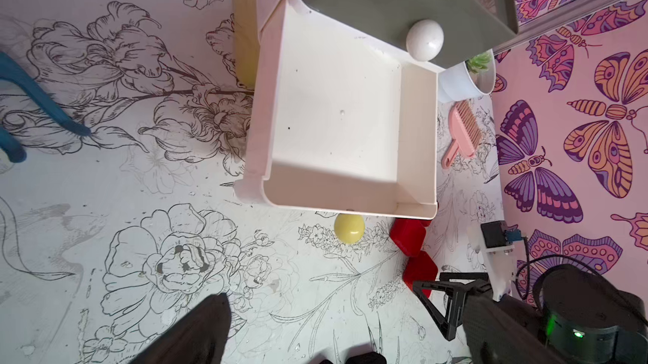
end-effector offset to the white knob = Right: 2.2 inches, up: 3.3 inches and forward: 5.8 inches
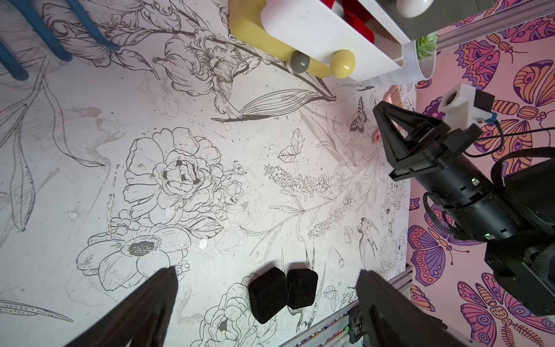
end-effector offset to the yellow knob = Right: 3.5 inches, up: 3.4 inches and forward: 7.9 inches
